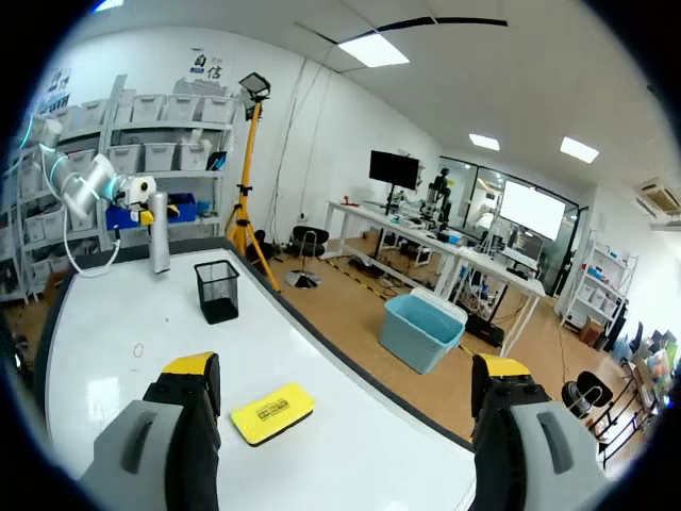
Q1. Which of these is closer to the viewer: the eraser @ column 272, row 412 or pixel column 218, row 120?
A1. The eraser @ column 272, row 412

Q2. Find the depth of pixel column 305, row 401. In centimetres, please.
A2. 25.1 centimetres

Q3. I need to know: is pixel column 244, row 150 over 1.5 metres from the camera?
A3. Yes

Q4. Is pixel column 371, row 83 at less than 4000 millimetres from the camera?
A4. Yes

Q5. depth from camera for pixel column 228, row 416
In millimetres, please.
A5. 214 millimetres

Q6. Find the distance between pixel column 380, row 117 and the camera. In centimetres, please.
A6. 329.1 centimetres

